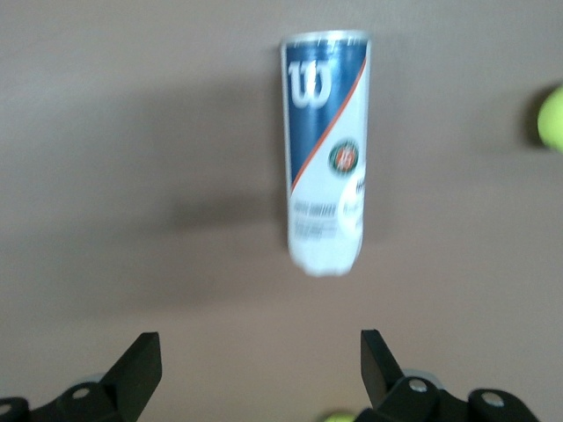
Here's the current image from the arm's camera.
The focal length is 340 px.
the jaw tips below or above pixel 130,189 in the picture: Below.
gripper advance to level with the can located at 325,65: 11cm.
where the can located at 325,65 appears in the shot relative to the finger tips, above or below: Above.
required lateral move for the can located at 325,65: Right.
